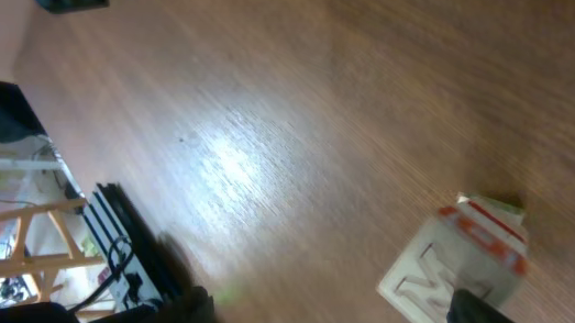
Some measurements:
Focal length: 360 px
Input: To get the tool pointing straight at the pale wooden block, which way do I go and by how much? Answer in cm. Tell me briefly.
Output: 3.7 centimeters right and 0.1 centimeters up, roughly.
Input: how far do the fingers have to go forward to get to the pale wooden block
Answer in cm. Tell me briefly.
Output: About 1.2 centimeters, forward only.
